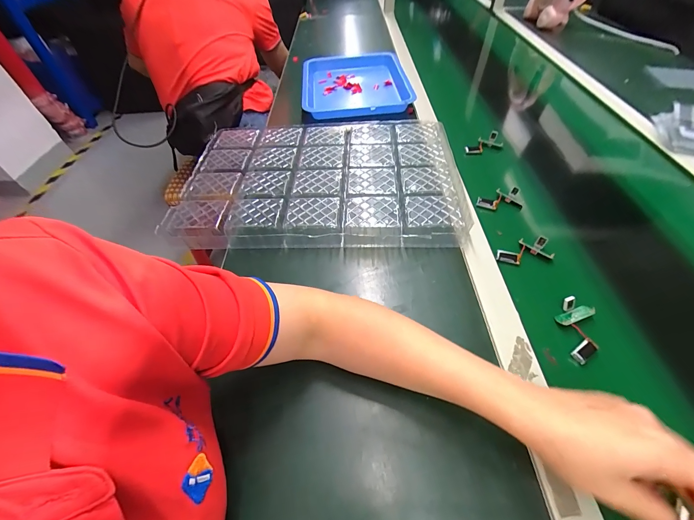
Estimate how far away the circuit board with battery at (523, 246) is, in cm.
43.0
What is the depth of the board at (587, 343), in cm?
35.2
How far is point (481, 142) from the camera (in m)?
0.581
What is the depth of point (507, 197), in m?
0.491
